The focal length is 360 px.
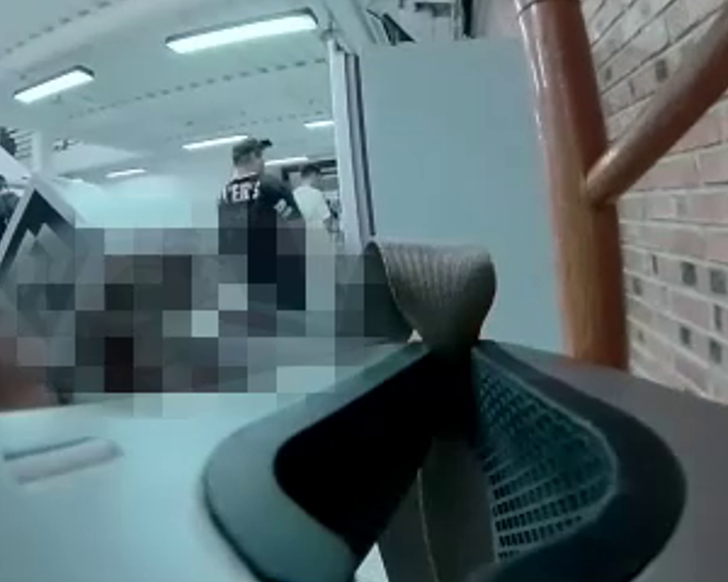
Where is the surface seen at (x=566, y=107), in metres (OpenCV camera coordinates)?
(0.082, -0.073, 0.120)

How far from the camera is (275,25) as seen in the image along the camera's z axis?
221.2 cm

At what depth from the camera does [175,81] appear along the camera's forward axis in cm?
367.2

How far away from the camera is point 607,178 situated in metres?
0.114

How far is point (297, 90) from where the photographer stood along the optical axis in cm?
352.7

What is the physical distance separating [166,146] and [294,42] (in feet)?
7.073

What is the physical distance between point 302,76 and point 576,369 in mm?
4090

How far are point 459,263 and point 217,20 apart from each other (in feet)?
11.814

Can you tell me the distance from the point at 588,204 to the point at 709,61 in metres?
0.074

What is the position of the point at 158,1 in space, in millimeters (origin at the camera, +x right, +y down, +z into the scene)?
(-1694, -1973, 2119)

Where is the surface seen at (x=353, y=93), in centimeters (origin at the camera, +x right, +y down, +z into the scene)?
(-3.9, -40.9, 70.4)

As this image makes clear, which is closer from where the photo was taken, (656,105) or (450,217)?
(656,105)

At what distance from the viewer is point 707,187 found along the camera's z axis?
0.365 metres

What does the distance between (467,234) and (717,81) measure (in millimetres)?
672

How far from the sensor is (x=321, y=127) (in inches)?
149.34

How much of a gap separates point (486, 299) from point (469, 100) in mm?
699

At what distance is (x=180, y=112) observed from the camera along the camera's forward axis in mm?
3904

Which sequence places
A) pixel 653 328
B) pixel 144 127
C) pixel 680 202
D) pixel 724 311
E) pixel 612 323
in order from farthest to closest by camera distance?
pixel 144 127 → pixel 653 328 → pixel 680 202 → pixel 724 311 → pixel 612 323

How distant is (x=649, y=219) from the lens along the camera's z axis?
55.4 cm

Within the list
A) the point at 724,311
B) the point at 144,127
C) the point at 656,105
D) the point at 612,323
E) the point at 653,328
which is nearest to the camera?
the point at 656,105

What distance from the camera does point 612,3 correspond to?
0.445 meters

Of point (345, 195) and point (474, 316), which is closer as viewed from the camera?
point (474, 316)

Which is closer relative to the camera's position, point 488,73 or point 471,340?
point 471,340
